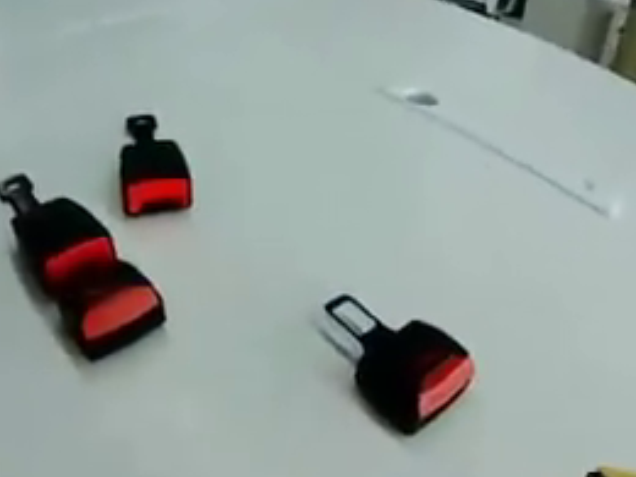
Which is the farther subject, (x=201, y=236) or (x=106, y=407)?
(x=201, y=236)

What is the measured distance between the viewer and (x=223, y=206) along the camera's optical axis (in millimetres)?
377

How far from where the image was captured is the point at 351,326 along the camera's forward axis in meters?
0.30

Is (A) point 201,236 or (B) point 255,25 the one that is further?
(B) point 255,25

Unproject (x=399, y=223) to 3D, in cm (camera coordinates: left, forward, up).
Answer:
(-6.2, 38.9, 1.1)

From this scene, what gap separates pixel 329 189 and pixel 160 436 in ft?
0.80

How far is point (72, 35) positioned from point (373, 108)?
0.48m

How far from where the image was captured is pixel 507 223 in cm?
40.8

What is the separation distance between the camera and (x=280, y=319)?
300 millimetres

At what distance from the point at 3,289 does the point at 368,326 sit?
229 mm

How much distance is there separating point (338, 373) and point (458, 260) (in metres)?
0.14

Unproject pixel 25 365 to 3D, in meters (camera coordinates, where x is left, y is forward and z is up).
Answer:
(0.159, 0.245, -0.070)

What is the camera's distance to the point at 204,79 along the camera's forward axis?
56.5 cm

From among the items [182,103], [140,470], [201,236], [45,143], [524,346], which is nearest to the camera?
[140,470]

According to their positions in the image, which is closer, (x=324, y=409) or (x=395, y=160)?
(x=324, y=409)

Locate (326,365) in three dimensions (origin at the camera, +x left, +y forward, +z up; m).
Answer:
(-0.005, 0.278, -0.069)

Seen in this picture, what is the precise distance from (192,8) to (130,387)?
0.77 meters

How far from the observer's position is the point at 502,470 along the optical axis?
23.6cm

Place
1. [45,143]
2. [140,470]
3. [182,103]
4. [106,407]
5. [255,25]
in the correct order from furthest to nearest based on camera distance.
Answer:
[255,25] > [182,103] > [45,143] > [106,407] > [140,470]

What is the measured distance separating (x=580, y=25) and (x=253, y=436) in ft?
10.88

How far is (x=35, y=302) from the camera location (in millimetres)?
281

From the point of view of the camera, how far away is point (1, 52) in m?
0.62

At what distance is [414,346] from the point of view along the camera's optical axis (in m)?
0.25
